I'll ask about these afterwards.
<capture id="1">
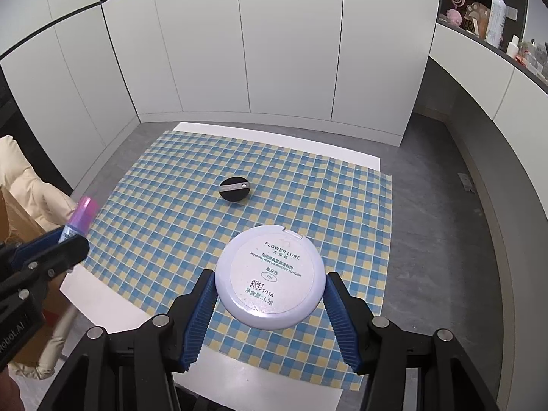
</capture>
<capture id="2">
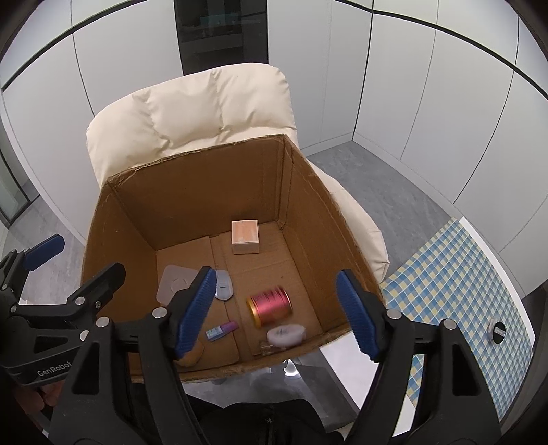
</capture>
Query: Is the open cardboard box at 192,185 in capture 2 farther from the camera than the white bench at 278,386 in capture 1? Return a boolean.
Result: true
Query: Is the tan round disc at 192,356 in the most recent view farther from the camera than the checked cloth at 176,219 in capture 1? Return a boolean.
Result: false
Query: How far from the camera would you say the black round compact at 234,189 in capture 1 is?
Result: around 402mm
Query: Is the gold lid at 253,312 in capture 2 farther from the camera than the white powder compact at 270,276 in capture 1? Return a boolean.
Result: true
